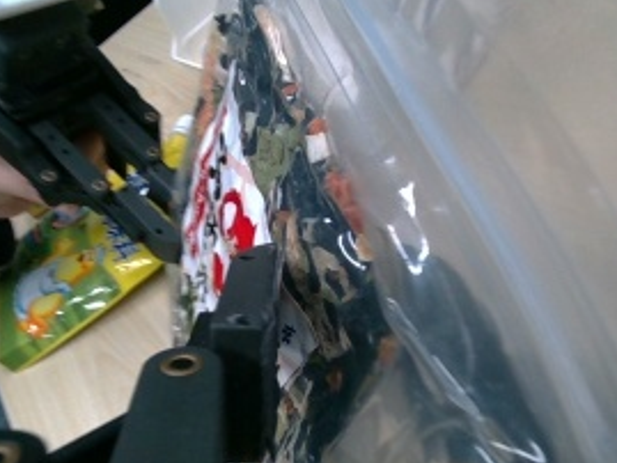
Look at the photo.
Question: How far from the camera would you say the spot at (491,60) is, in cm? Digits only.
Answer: 33.7

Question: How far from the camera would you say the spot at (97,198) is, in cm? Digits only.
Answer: 22.8

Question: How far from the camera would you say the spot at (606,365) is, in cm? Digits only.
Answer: 19.9

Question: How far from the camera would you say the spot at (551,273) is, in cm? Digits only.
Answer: 23.0

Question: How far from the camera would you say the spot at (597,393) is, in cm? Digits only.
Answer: 19.5

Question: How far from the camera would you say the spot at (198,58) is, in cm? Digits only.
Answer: 39.2

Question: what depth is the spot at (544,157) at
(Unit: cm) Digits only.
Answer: 27.4

